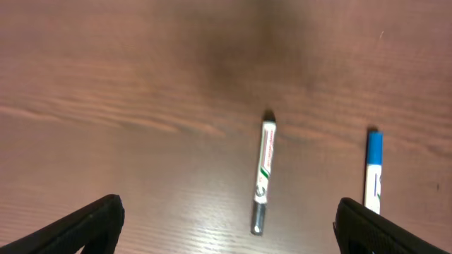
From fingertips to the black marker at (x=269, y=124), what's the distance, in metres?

0.186 metres

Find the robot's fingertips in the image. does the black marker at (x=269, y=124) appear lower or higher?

Higher

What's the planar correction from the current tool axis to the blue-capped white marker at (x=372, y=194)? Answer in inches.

Right 6.6 inches, then down 4.4 inches

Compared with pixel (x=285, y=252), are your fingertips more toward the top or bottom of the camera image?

Top

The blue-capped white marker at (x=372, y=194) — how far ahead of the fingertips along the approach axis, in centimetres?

13.1 centimetres

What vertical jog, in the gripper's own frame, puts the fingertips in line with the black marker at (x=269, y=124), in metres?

Down 0.043 metres

